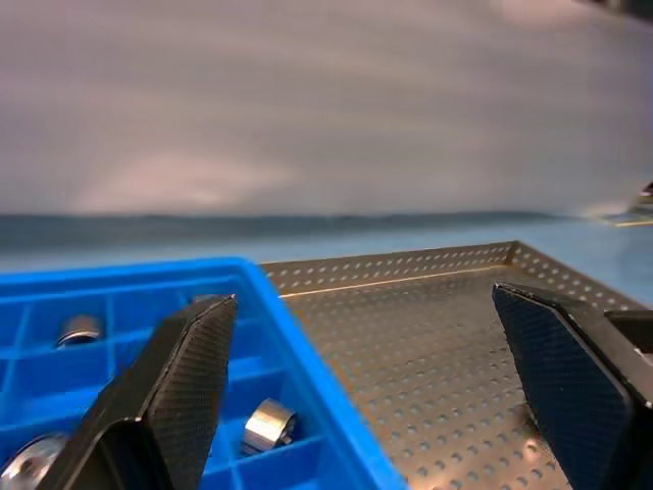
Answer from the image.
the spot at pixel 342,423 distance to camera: 21.9 cm.
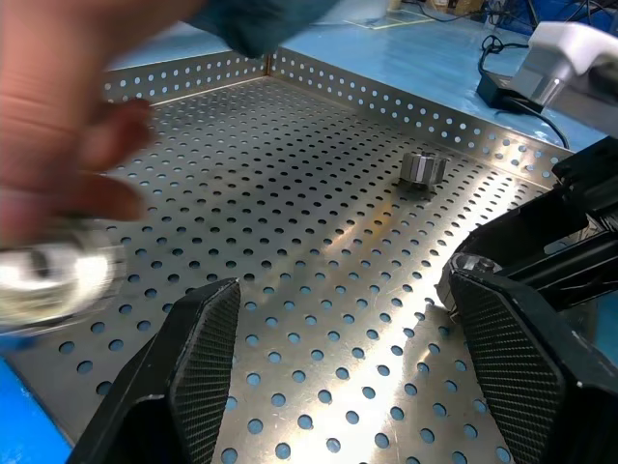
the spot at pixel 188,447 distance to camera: 6.6 cm.
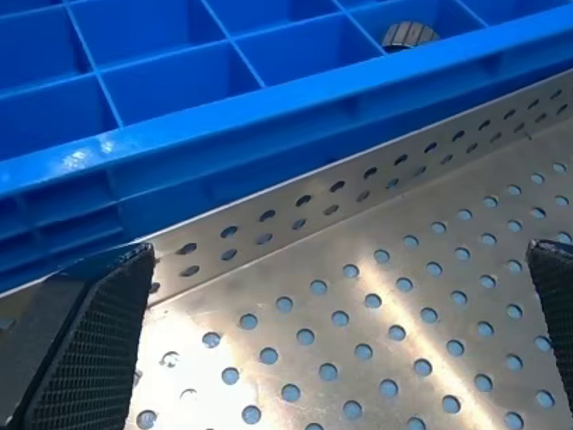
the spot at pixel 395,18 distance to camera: 27.7 cm.
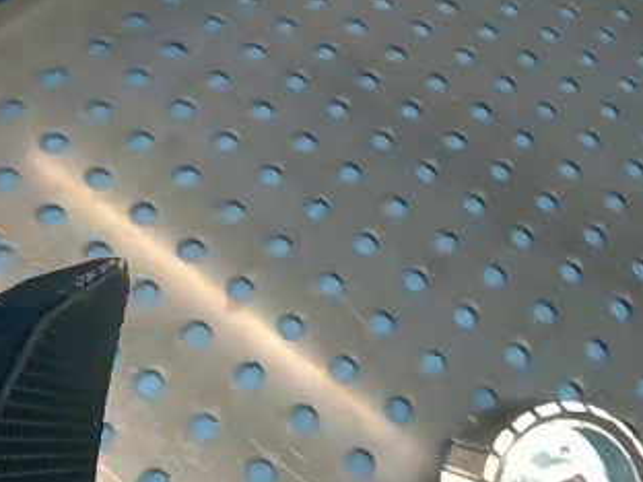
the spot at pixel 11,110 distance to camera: 22.2 cm.
